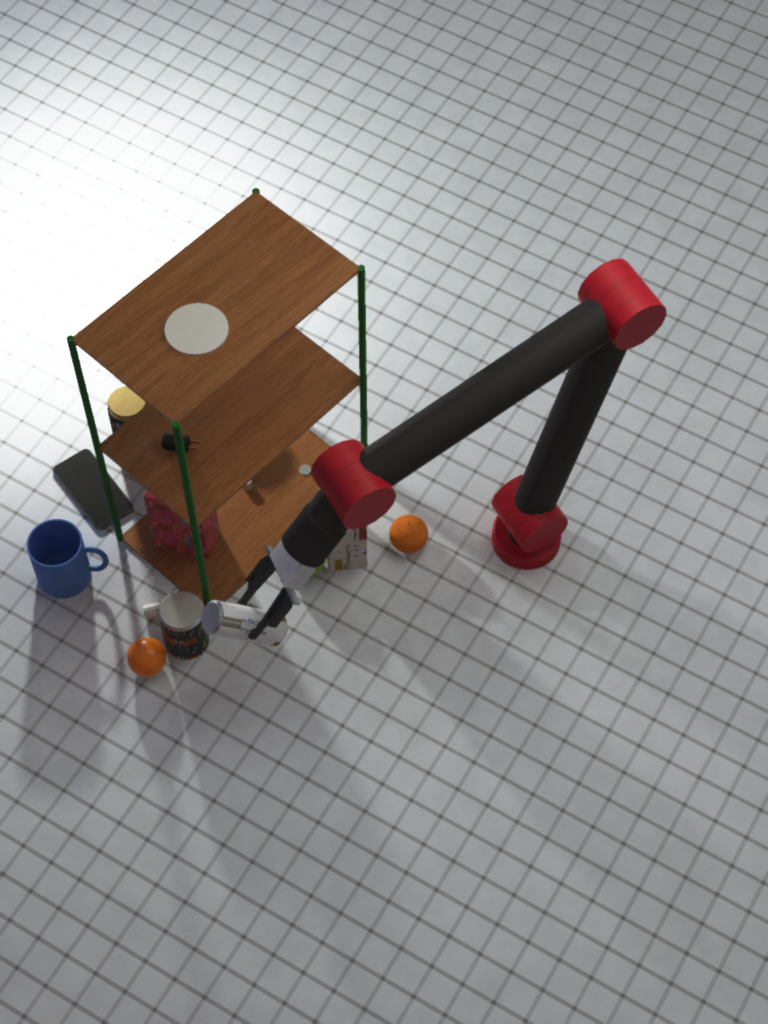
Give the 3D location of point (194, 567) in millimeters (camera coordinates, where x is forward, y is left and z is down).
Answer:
(3033, 320, 94)

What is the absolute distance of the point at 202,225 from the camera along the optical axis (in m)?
3.43

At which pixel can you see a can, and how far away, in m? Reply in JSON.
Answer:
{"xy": [240, 623], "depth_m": 2.720}

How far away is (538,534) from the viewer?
2.95 meters

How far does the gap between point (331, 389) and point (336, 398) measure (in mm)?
19

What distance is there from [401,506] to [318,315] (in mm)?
439

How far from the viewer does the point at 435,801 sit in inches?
111.16

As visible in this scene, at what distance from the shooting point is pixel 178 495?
109.25 inches

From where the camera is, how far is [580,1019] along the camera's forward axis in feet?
8.69

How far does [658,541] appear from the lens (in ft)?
10.06

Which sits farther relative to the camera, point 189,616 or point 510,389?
point 189,616

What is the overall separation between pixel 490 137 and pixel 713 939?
1.64m

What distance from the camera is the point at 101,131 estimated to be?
355.0 cm

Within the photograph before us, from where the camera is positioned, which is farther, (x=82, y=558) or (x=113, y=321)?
(x=82, y=558)

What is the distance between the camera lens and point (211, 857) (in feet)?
9.11

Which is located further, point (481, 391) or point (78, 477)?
point (78, 477)

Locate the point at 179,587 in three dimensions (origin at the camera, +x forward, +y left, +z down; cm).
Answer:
(301.3, 34.3, 12.6)

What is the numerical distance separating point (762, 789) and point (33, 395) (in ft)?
4.72
